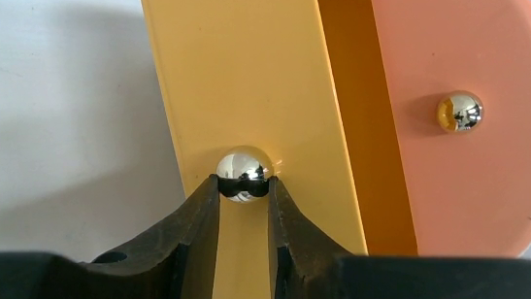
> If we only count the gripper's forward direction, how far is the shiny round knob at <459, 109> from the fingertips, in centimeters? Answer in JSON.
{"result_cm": 6.0}
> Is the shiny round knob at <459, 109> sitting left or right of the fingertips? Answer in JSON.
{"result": "right"}
